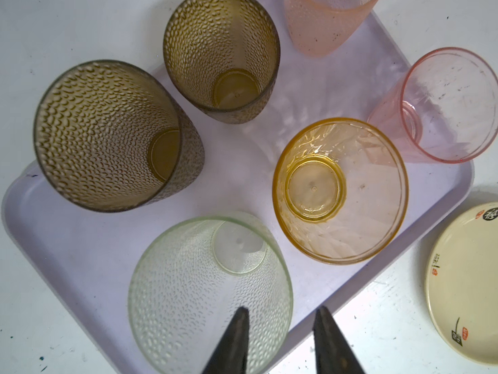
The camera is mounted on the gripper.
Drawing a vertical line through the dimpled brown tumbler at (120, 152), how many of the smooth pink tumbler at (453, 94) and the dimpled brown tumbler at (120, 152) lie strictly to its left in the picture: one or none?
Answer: none
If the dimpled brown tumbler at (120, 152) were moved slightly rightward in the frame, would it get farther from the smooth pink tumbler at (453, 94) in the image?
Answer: no
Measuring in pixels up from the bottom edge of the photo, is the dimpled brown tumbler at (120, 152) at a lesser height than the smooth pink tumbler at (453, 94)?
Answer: yes
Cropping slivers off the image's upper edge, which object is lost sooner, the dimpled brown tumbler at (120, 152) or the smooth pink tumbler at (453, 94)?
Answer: the smooth pink tumbler
